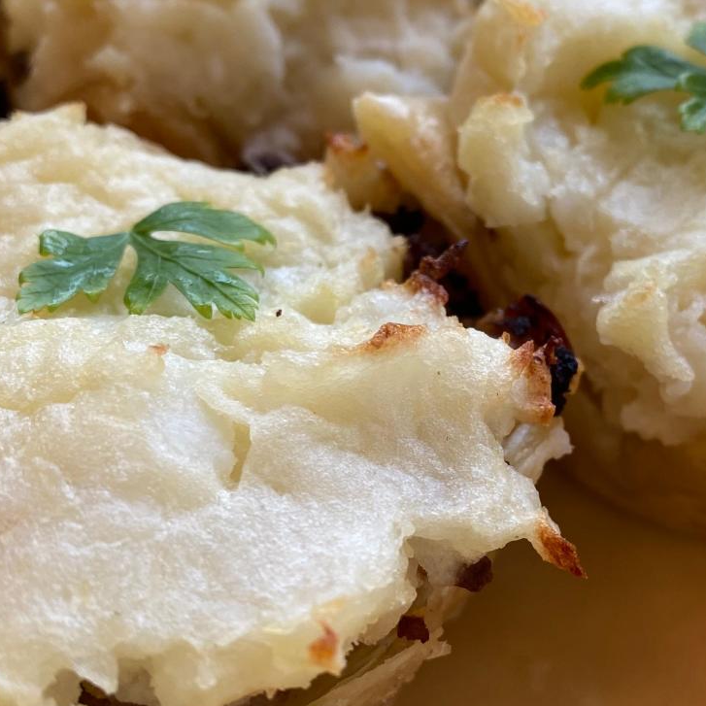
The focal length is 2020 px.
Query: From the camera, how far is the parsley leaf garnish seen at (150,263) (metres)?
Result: around 0.208 m
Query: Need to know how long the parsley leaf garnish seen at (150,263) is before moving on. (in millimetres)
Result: around 26 mm
